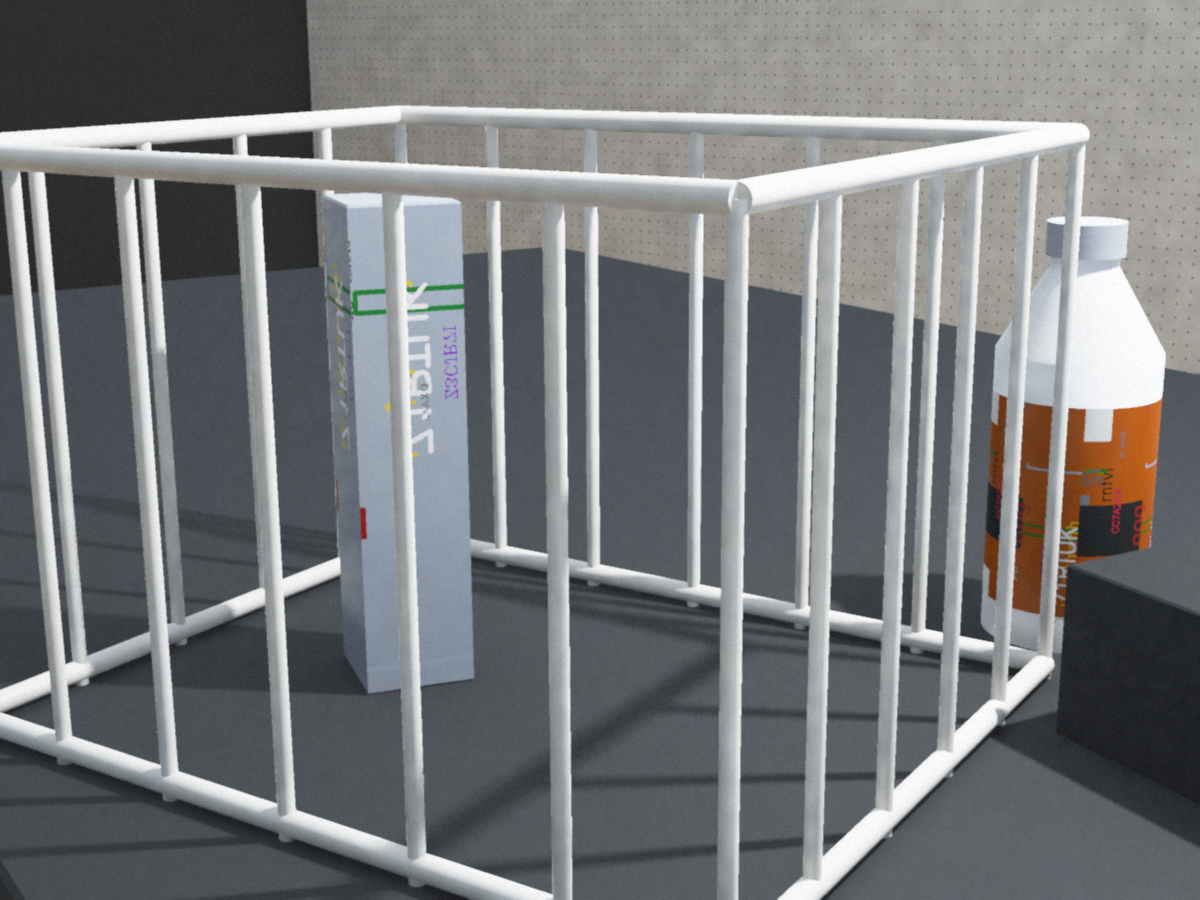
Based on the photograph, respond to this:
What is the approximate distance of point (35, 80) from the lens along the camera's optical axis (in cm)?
384.0

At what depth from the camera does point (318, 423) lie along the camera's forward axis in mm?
1034

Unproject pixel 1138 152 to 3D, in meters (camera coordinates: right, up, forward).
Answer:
(1.026, 0.567, 3.163)

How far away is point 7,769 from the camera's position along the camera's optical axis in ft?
1.818

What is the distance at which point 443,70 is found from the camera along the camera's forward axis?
4.197 meters

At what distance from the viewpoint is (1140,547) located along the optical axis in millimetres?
647

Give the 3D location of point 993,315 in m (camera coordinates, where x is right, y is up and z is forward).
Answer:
(0.809, 0.276, 3.413)

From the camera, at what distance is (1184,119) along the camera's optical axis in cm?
309.8

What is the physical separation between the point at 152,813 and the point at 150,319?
0.200 meters

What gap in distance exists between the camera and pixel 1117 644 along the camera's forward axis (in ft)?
1.789

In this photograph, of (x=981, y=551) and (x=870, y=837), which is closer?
(x=870, y=837)

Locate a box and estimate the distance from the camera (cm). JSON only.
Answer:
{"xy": [372, 436], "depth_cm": 59.1}

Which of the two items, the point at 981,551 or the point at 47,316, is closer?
the point at 47,316

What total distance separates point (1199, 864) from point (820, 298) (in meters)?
0.210

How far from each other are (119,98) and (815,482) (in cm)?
389.2

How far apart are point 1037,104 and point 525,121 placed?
2773mm

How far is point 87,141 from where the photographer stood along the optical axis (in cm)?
59.2

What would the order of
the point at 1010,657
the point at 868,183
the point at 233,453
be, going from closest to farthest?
the point at 868,183
the point at 1010,657
the point at 233,453
